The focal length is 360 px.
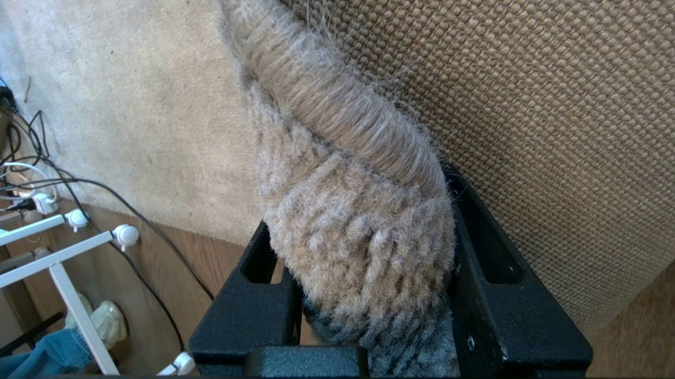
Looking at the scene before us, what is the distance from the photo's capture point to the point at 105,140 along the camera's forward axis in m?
0.647

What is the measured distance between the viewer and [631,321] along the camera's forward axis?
0.379m

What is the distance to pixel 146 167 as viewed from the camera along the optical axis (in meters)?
0.629

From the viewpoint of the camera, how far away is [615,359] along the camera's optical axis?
0.412m

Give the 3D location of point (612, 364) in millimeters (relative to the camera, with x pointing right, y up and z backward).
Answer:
(330, -211, -418)

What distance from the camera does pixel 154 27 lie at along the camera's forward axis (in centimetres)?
43.8

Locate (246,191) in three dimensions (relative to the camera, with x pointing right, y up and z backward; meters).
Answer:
(-0.141, -0.003, -0.547)

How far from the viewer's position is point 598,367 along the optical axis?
0.428 metres

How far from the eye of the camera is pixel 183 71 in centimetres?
46.2

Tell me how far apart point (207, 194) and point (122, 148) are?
195 millimetres

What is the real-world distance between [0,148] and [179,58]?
2.915 feet

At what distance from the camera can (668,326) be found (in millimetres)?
362

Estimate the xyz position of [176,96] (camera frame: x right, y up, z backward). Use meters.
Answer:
(-0.223, 0.128, -0.490)

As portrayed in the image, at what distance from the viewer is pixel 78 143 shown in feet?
2.347

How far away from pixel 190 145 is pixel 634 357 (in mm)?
636
